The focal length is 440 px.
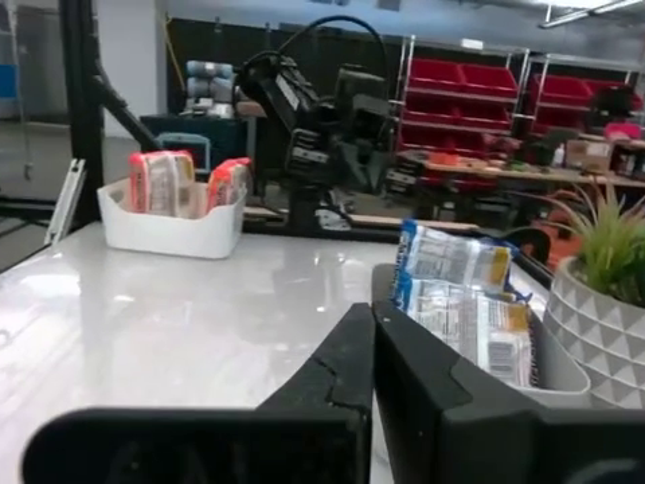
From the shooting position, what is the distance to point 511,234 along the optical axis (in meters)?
0.77

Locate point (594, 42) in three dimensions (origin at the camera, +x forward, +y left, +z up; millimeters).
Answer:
(4427, -2801, 2055)

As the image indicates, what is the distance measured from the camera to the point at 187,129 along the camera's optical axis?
2694 mm

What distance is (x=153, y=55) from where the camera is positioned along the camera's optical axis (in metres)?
4.49

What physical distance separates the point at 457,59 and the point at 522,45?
73.2 centimetres

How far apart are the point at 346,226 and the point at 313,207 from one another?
2.79 inches

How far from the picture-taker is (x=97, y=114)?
680 mm

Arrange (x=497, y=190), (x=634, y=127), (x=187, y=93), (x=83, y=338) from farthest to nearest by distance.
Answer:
(x=634, y=127) > (x=497, y=190) > (x=187, y=93) > (x=83, y=338)

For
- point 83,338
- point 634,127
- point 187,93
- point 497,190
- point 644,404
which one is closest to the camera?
point 644,404

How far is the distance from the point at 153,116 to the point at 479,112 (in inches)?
112.76

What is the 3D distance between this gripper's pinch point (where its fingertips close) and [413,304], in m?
0.25

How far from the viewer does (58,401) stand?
327 millimetres

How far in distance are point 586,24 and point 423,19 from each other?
1.68 m

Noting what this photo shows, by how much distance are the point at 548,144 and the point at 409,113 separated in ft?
4.13

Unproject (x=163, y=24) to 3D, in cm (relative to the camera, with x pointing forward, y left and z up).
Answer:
(439.9, 161.2, 219.5)

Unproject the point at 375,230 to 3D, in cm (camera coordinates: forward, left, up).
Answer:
(77.9, -9.5, 2.0)

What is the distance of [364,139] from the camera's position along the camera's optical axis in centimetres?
58.2

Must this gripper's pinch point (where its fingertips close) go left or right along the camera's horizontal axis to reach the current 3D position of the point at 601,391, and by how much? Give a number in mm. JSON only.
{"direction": "right", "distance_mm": 184}

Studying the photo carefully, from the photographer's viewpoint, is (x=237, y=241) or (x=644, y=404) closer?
(x=644, y=404)

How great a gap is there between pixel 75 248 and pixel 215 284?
22.7 centimetres

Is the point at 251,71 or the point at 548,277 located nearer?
the point at 548,277

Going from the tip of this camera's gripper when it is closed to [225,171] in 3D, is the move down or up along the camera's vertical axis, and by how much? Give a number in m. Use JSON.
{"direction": "up", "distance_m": 0.116}

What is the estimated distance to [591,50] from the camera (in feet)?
14.56

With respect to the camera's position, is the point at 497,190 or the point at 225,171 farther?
the point at 497,190

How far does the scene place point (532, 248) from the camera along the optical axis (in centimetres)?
77.0

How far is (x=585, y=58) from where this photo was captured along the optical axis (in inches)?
174.75

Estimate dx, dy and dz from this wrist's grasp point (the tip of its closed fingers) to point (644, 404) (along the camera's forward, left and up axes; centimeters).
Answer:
(17.7, -20.4, -8.9)
